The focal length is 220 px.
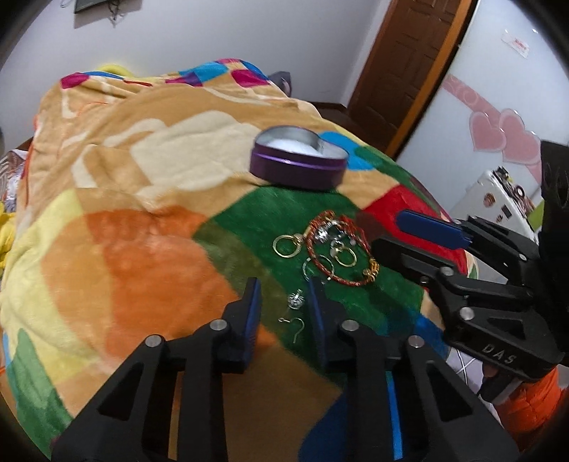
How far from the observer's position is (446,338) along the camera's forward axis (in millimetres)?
67

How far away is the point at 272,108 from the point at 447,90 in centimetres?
102.5

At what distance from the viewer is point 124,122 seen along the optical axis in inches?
8.58

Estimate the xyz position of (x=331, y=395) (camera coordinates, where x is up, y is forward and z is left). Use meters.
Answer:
(-0.090, 0.092, -0.025)

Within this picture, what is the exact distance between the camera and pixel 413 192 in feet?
0.855

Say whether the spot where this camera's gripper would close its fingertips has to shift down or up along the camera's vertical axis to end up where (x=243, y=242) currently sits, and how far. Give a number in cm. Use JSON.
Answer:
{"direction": "up", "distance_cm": 2.5}

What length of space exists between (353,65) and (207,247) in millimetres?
2251

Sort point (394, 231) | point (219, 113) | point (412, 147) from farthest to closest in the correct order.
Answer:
point (412, 147) > point (219, 113) > point (394, 231)

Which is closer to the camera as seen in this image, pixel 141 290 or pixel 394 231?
pixel 141 290

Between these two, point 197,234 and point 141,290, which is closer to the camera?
point 141,290

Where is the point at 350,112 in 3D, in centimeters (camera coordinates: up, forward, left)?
(118.2, 191.6, -65.9)

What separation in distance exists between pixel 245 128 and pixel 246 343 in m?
0.275

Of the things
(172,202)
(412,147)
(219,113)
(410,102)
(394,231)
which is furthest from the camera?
(410,102)

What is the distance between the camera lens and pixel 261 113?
0.317 m

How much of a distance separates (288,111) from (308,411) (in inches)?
15.95

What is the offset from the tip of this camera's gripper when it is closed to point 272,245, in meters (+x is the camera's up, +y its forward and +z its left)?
(0.023, 0.033, 0.009)

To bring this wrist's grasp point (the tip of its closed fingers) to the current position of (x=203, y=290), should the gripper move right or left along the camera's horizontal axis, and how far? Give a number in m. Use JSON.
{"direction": "left", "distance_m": 0.044}

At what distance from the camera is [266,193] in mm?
201

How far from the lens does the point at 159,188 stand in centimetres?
17.4

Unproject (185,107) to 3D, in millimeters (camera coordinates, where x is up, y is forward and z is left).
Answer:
(177, 258, 144)

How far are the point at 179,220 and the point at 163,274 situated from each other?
68mm

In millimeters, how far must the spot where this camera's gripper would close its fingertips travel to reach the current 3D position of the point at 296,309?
17

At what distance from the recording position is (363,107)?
5.781ft

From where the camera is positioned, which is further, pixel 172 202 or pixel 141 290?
pixel 172 202

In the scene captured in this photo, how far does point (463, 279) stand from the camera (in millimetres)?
77

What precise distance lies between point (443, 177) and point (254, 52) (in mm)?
1417

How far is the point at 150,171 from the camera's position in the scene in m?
0.189
